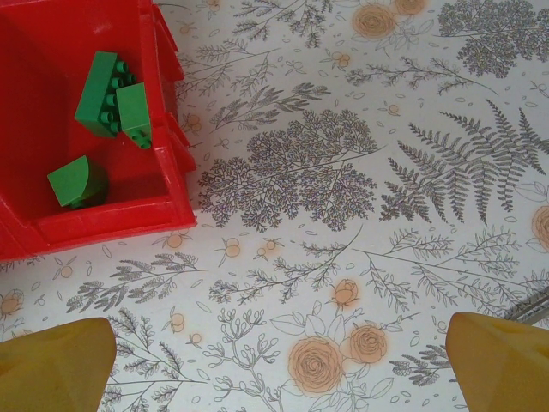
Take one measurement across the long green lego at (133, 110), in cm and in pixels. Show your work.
Actual size ≈ 4.7 cm
Endpoints: (129, 86), (139, 145)
Size in pixels = √((139 − 129)² + (145 − 86)²) = 60 px
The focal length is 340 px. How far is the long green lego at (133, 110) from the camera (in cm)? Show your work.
Distance = focal length × actual size / size in pixels = 340 × 4.7 / 60 = 26.6 cm
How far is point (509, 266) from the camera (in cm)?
25.4
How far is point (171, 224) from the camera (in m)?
0.240
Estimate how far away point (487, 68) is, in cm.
29.7
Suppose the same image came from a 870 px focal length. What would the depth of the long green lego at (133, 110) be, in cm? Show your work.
Distance = focal length × actual size / size in pixels = 870 × 4.7 / 60 = 68.2 cm
